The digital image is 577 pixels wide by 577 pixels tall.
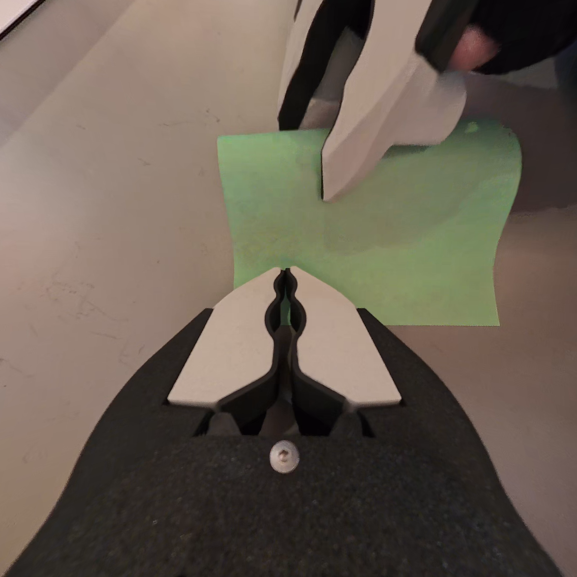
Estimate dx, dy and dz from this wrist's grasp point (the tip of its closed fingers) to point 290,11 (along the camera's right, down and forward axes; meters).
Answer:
(0.002, -0.199, 0.039)

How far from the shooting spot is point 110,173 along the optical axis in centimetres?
16.0

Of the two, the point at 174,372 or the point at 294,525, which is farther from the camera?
the point at 174,372

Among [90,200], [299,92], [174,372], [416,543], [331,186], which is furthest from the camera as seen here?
[90,200]

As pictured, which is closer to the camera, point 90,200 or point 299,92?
point 299,92

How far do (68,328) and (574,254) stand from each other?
0.998 ft

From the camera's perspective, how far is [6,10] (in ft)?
0.59

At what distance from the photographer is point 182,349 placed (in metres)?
0.08

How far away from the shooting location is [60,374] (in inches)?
5.40

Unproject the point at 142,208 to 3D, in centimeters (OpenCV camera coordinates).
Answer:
(-9.4, -5.1, 15.5)

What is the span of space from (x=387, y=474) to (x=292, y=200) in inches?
5.64

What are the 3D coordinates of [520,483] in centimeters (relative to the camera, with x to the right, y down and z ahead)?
(11.9, 10.0, 12.4)

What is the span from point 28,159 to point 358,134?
8.45 inches

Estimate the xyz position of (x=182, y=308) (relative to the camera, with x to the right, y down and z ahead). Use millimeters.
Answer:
(-63, 12, 144)

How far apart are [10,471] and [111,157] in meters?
0.19

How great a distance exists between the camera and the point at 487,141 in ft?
0.53

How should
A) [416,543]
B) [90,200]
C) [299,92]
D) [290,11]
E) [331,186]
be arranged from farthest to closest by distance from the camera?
[290,11] → [90,200] → [299,92] → [331,186] → [416,543]

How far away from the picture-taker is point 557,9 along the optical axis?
82 mm

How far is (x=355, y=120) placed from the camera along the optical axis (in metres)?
0.09

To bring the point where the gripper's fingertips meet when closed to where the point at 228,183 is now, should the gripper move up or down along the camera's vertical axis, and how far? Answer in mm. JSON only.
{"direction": "up", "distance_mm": 58}

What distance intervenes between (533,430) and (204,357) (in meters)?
0.17

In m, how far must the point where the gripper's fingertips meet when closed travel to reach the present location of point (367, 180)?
0.08

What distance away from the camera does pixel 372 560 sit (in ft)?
0.12

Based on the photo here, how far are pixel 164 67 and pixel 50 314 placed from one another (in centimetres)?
18.5

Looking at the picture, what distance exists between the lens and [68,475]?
0.13 m

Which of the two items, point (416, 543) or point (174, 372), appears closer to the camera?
point (416, 543)

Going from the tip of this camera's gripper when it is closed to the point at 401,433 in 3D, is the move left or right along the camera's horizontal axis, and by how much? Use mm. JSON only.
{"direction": "right", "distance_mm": 27}
